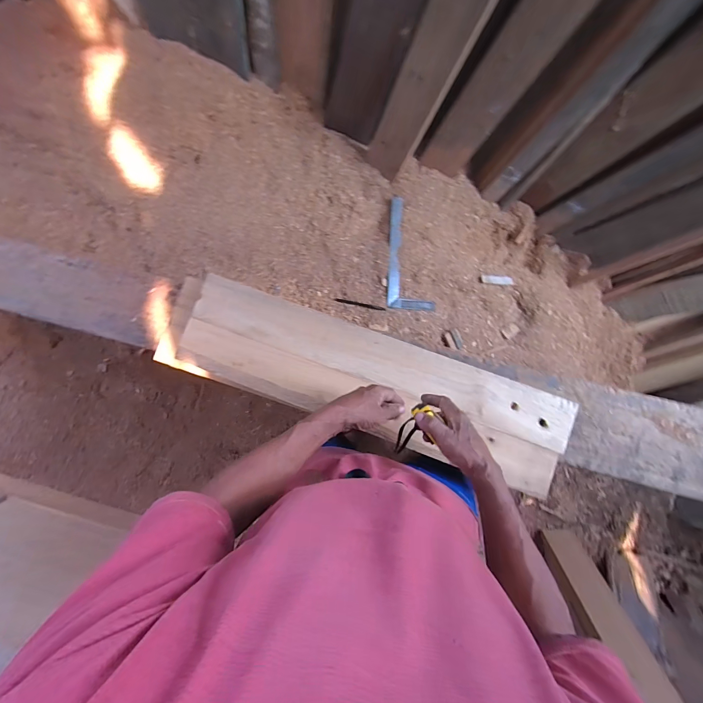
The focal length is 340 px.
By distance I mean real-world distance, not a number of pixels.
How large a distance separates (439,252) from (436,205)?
127 millimetres

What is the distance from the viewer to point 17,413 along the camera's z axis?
1448 mm

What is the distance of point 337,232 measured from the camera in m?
0.947

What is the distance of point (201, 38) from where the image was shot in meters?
0.853

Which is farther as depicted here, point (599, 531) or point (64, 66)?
point (599, 531)

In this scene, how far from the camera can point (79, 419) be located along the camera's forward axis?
143.2cm

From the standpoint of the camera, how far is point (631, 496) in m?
1.131

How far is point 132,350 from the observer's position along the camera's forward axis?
1.445 meters

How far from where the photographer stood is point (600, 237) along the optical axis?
1.045 m

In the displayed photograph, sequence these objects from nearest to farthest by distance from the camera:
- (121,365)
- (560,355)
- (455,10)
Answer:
(455,10) → (560,355) → (121,365)

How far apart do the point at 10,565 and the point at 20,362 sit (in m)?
0.818

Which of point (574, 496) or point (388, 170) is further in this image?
point (574, 496)

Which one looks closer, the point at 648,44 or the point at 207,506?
the point at 207,506

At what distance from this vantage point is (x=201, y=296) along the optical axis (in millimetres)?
733

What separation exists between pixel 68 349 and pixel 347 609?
172.5cm

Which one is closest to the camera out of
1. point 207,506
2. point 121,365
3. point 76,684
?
point 76,684

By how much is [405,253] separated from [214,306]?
51.2cm

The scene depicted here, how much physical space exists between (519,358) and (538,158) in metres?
0.514

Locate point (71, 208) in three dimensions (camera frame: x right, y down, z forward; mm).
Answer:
(-825, -422, 1016)

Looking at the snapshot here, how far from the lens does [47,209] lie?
3.352 feet

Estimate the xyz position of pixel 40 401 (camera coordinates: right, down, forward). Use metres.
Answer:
(-1.309, 0.209, 1.449)

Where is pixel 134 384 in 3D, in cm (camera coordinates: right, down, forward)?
(-90.5, 13.6, 143.6)

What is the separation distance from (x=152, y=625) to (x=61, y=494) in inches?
63.19
